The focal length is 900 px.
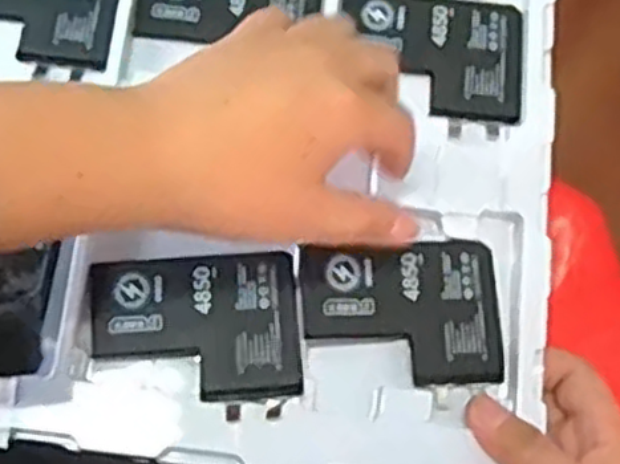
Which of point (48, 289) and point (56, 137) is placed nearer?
point (56, 137)

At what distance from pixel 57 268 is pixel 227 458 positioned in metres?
0.111

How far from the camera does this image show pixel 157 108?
30.9cm

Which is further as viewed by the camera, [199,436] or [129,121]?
[199,436]

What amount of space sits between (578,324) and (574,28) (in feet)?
1.542

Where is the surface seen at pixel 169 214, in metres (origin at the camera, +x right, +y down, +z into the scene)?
(-0.049, -0.006, 0.310)

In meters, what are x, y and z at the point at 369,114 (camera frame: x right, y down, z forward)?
(0.022, -0.043, 0.335)

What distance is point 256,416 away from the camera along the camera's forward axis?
0.383 m

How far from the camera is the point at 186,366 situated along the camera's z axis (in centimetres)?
38.5

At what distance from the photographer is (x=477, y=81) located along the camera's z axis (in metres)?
0.444

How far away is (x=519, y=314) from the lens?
0.415m

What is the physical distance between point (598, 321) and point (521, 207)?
7.84 inches

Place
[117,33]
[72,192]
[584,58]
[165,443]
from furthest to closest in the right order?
[584,58] → [117,33] → [165,443] → [72,192]

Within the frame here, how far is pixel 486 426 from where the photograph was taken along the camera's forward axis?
388 millimetres

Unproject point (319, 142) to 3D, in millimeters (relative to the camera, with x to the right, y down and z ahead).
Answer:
(3, -32, 324)

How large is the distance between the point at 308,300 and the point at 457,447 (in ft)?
0.296

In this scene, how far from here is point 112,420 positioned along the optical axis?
378 mm

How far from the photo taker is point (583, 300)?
594 mm

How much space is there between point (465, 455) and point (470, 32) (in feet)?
0.671

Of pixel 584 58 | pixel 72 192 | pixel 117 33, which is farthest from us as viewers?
pixel 584 58

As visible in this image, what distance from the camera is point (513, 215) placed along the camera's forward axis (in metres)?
0.424

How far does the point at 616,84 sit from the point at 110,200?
73.4 centimetres

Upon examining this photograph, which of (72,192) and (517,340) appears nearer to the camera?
(72,192)
